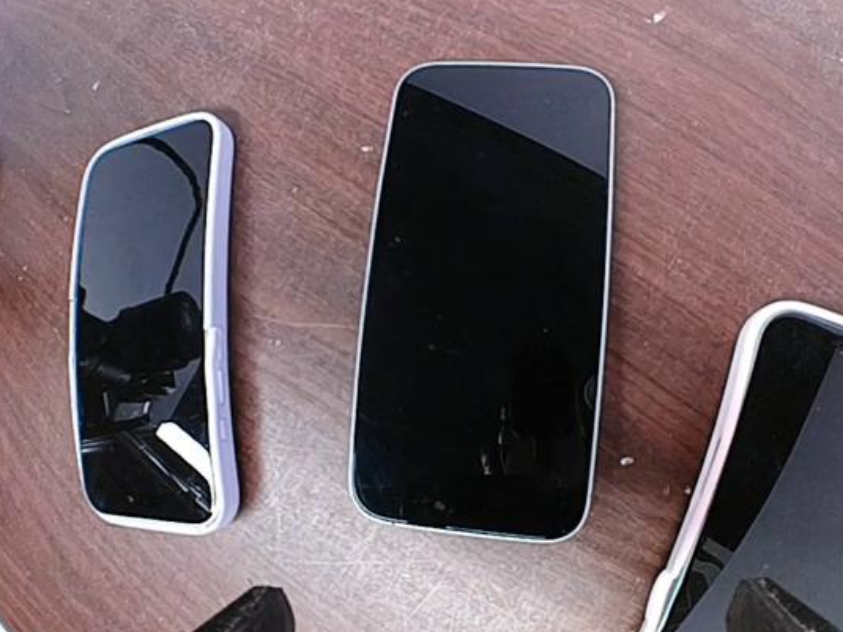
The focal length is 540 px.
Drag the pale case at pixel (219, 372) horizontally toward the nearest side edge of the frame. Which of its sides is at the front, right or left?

left

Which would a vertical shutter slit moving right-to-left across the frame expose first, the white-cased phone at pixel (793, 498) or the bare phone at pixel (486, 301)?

the white-cased phone

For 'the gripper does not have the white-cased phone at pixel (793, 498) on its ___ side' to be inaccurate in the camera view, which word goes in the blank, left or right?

right

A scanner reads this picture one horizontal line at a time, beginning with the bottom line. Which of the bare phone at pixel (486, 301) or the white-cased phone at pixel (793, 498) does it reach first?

the white-cased phone

